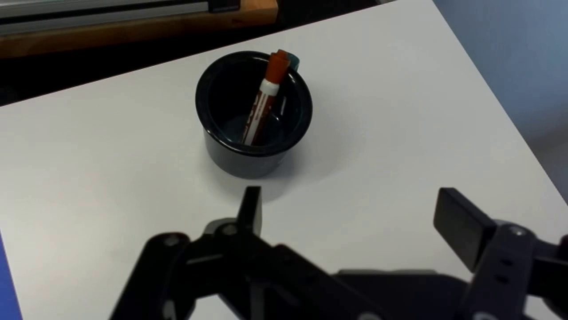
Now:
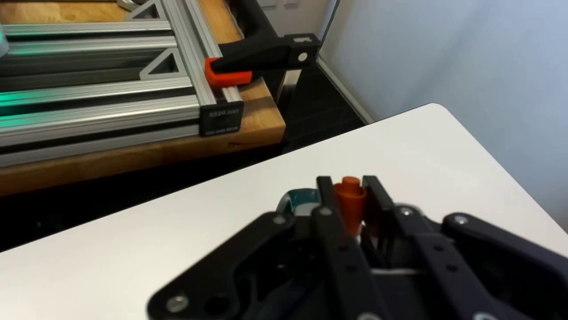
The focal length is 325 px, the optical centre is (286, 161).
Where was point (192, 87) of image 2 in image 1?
out of view
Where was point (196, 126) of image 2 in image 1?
[206, 3]
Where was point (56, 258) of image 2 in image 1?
[117, 90]
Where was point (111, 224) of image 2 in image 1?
[150, 72]
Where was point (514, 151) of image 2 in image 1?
[530, 55]
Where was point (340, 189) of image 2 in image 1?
moved
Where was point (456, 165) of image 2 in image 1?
[424, 50]
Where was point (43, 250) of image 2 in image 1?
[109, 85]
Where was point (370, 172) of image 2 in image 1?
[346, 50]
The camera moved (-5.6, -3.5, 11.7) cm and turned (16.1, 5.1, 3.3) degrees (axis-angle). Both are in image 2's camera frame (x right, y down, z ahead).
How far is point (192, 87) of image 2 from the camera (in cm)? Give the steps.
Same point in image 1: out of view, so can't triangulate
Estimated depth ≈ 27.5 cm
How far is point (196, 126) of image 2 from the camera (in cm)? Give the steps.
Same point in image 1: (206, 3)
Lens distortion: small
Without the rotation = (206, 3) rotated by (-16.1, -5.1, -3.3) degrees = (177, 107)
Shift in x = 177 - 196 = -19 px
Pixels from centre = 177 - 286 = -109 px
Depth = (focal length · move right - pixels from centre · move ahead) / shift = (325 · (-5.6) - (-109) · 11.7) / (-19) = (-1820 - (-1275.3)) / (-19) = -544.7 / (-19) = 28.7 cm
